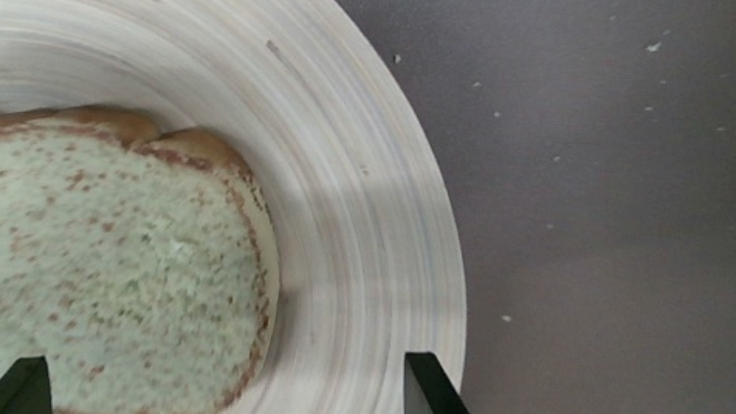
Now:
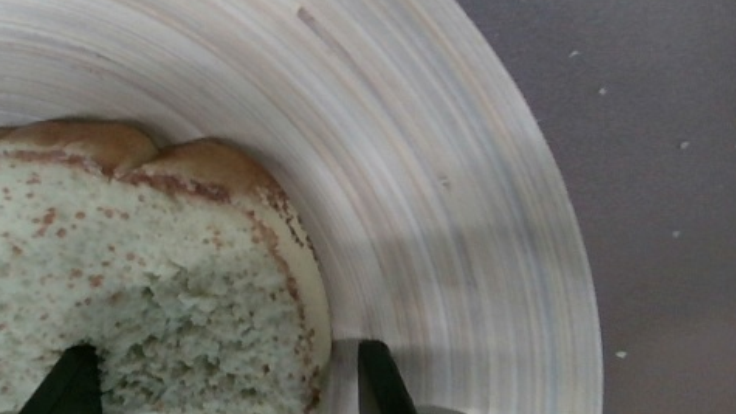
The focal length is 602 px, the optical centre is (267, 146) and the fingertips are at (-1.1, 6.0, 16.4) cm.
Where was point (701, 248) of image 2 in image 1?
[568, 239]
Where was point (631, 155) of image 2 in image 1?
[517, 164]
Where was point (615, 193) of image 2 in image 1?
[505, 191]
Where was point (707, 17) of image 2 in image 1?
[575, 65]
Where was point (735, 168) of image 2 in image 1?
[594, 179]
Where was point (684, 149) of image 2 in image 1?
[556, 162]
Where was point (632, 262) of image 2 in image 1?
[516, 246]
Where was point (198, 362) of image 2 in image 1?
[179, 294]
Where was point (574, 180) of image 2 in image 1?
[472, 178]
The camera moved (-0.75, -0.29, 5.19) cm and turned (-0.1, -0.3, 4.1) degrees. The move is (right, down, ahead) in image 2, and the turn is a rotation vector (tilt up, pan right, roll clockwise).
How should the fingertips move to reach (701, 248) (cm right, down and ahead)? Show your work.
In image 1: (568, 239)
Lens distortion: small
Without the rotation = (568, 239) rotated by (0.1, 0.3, -4.1) degrees = (578, 216)
Disparity in x = 578 - 701 = -123 px
Pixels from centre = 578 - 267 = 311 px
Depth = (focal length · move right - pixels from centre · move ahead) / disparity = (602 · (-0.75) - 311 · 5.19) / (-123) = (-451.5 - 1614.09) / (-123) = -2065.59 / (-123) = 16.8 cm
Right of the camera ≈ 12.3 cm
Down from the camera ≈ 2.9 cm
From the fingertips = (right, down, depth) - fingertips = (12.3, 2.9, 16.8) - (-1.1, 6.0, 16.4) = (13.4, -3.1, 0.4) cm
Would the fingertips close on that exact spot? no
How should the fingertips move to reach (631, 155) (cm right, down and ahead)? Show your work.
In image 1: (517, 164)
Lens distortion: small
Without the rotation = (517, 164) rotated by (0.1, 0.3, -4.1) degrees = (521, 145)
Disparity in x = 521 - 631 = -110 px
Pixels from centre = 521 - 267 = 254 px
Depth = (focal length · move right - pixels from centre · move ahead) / disparity = (602 · (-0.75) - 254 · 5.19) / (-110) = (-451.5 - 1318.26) / (-110) = -1769.76 / (-110) = 16.1 cm
Right of the camera ≈ 9.9 cm
Down from the camera ≈ 0.2 cm
From the fingertips = (right, down, depth) - fingertips = (9.9, 0.2, 16.1) - (-1.1, 6.0, 16.4) = (11.0, -5.8, -0.3) cm
Would the fingertips close on that exact spot? no
